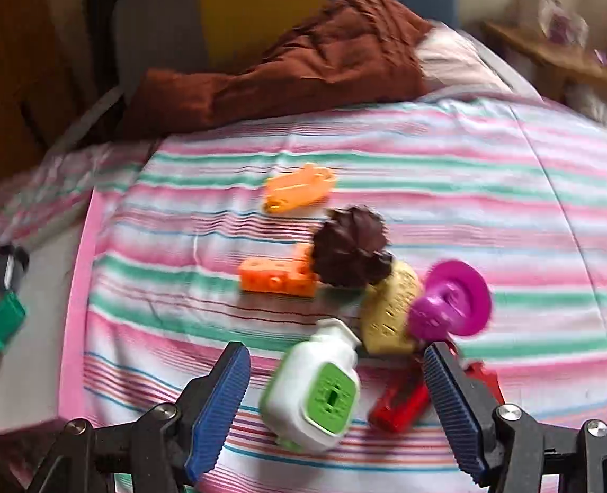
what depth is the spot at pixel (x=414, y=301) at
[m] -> 0.179 m.
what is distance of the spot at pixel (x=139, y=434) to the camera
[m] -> 0.063 m.
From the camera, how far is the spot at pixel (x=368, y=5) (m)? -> 0.447 m.
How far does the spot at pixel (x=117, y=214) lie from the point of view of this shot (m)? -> 0.332 m.
